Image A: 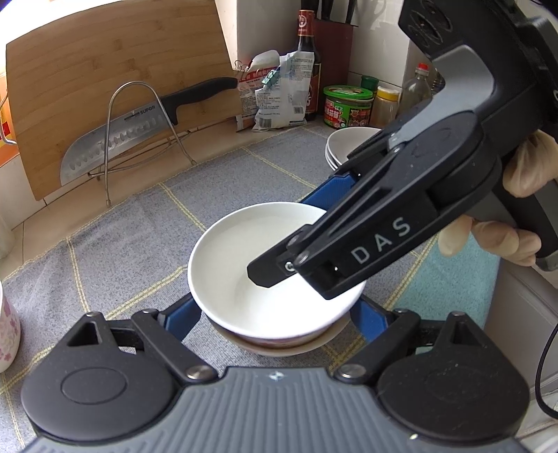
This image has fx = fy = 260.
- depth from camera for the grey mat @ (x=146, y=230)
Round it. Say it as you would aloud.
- Twenty-seven centimetres
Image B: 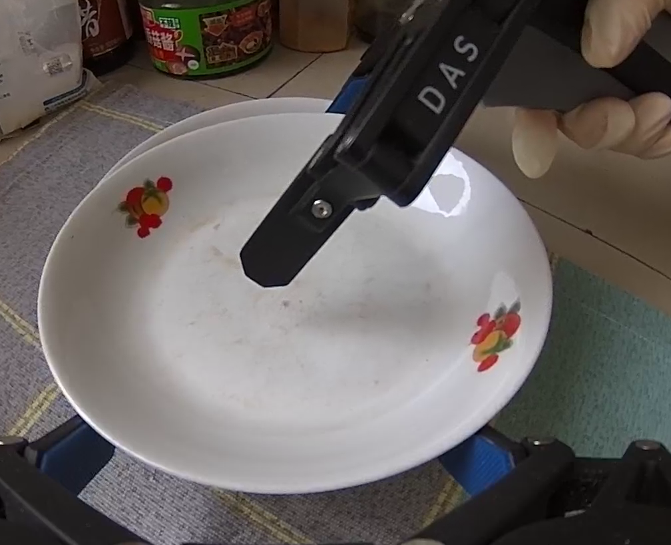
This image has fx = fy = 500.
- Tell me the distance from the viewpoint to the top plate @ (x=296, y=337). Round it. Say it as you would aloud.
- Seventeen centimetres
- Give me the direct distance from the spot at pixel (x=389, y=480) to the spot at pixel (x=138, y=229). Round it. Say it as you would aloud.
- Thirteen centimetres
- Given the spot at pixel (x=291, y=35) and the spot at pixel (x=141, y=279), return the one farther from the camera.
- The spot at pixel (x=291, y=35)
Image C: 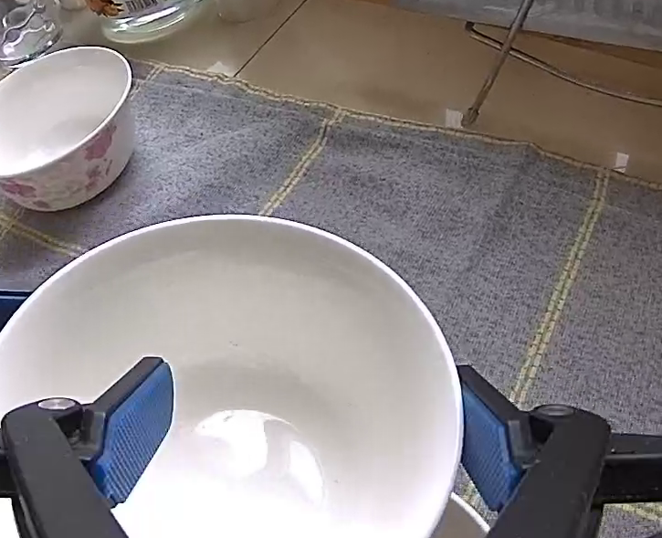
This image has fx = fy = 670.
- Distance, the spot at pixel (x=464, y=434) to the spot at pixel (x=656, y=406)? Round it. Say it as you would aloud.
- Seventeen centimetres
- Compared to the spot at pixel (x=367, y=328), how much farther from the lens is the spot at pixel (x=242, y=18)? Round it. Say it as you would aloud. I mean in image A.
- Twenty-six centimetres
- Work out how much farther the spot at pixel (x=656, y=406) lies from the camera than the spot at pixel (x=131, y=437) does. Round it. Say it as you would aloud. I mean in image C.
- Fourteen centimetres
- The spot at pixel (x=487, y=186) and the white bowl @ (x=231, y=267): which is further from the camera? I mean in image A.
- The white bowl @ (x=231, y=267)
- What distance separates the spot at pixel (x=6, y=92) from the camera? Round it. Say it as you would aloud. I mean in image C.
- Thirty-eight centimetres
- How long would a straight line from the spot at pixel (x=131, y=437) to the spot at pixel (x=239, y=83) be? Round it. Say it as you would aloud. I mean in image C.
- Thirty-four centimetres
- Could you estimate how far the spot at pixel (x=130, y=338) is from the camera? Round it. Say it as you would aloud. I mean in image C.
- Sixteen centimetres
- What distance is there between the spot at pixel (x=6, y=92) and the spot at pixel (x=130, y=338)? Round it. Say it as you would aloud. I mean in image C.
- Thirty centimetres
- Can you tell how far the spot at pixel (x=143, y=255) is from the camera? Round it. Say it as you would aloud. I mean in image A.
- Twenty-four centimetres
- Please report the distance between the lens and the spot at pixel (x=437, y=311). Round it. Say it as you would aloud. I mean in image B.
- Seventeen centimetres
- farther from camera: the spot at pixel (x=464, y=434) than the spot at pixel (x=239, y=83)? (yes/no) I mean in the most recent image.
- No
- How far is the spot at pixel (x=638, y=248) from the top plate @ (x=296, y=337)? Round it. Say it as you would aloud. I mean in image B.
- Twenty-one centimetres
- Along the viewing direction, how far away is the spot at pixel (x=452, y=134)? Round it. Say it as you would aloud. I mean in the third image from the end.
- Six centimetres
